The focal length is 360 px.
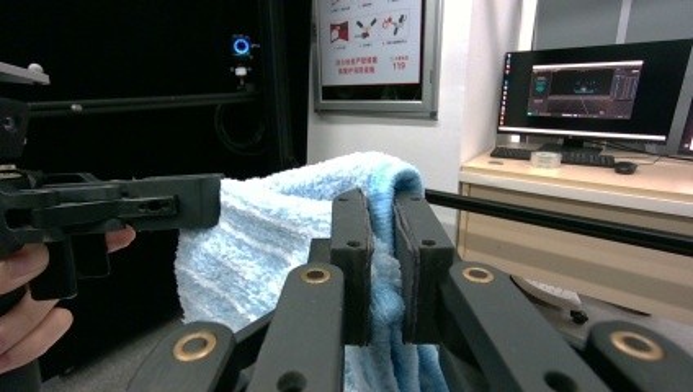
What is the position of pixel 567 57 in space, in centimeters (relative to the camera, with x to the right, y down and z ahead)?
(89.5, -55.5, 142.0)

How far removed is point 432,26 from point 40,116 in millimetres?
1263

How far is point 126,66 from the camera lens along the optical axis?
3.804 feet

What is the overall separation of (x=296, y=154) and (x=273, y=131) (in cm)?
14.6

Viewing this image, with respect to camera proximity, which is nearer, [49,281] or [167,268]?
[49,281]

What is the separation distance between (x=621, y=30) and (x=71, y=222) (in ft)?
7.091

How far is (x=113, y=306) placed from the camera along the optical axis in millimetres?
1429

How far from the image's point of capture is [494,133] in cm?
163.8

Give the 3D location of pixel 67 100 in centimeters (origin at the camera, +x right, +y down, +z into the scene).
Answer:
(-83.2, -28.5, 105.5)

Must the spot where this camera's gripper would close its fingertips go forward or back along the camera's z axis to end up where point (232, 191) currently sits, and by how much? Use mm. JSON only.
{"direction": "forward", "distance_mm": 60}

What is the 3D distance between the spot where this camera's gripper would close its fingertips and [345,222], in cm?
2.4

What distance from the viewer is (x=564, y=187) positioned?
3.789ft

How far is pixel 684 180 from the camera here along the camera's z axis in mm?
1118

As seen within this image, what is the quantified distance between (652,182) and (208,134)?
5.159 ft

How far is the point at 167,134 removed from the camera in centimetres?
131.8

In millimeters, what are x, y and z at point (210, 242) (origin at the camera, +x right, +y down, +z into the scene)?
(-66, 23, 172)

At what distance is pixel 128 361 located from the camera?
142.7 cm

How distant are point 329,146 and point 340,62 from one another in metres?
0.396

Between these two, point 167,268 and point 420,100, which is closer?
point 420,100

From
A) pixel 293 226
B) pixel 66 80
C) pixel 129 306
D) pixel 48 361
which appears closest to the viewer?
pixel 293 226

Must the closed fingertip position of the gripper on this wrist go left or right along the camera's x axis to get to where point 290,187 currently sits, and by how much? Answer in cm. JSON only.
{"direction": "left", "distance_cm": 3.4}

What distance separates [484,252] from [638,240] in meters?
0.653

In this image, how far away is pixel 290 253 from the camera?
15.6 centimetres

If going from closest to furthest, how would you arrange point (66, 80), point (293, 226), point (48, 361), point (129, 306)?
1. point (293, 226)
2. point (66, 80)
3. point (48, 361)
4. point (129, 306)

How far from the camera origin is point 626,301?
117.6cm

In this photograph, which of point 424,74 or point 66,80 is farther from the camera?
point 424,74

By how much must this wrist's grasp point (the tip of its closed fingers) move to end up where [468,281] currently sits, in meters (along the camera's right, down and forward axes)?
(0.014, 0.010, -0.045)
